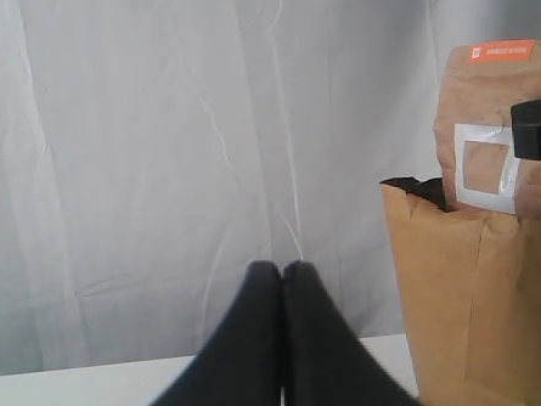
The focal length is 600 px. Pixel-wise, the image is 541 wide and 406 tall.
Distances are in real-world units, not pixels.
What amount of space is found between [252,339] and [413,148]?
771 millimetres

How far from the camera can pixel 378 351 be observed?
74.2cm

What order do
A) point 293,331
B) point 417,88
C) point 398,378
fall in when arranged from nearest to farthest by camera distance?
point 293,331
point 398,378
point 417,88

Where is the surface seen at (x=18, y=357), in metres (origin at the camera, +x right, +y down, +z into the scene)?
(-0.343, 0.209, 0.850)

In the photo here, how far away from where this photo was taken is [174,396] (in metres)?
0.075

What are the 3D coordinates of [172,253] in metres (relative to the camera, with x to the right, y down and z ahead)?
(-0.135, 0.068, 0.831)

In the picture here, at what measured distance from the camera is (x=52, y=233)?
2.658ft

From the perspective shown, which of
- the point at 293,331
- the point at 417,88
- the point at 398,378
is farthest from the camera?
the point at 417,88

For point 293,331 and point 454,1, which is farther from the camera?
point 454,1

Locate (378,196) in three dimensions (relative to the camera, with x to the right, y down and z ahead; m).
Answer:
(0.152, -0.010, 0.841)

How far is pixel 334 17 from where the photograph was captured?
761 mm

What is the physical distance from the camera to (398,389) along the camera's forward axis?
0.256 feet

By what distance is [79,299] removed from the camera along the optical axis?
83.5cm

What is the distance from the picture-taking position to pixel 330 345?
0.285 ft

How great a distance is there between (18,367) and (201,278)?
0.902 feet

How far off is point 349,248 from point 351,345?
0.775 meters

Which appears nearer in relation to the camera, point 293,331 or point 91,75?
point 293,331

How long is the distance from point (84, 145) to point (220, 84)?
19.5 cm

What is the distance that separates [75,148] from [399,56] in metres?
0.444

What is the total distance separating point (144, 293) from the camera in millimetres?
840

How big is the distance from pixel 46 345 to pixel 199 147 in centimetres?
34.3

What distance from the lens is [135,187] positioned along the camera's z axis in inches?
31.71

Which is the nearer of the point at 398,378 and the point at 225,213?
the point at 398,378
